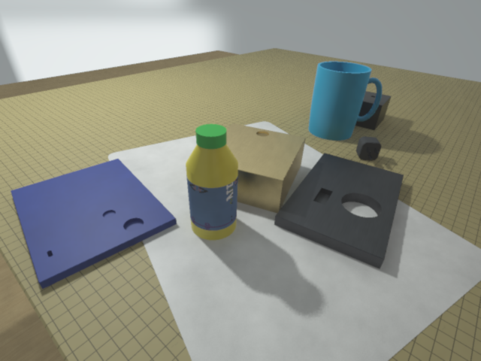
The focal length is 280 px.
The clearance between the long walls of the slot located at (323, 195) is 16 mm.
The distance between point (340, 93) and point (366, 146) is 103 mm.
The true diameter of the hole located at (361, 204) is 49 mm.
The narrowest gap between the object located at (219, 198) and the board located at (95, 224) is 17 mm.
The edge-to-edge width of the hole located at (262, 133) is 20 mm.
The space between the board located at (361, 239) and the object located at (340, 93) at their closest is 86 mm.
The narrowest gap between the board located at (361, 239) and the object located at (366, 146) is 26 mm.
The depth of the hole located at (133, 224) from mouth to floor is 5 mm.
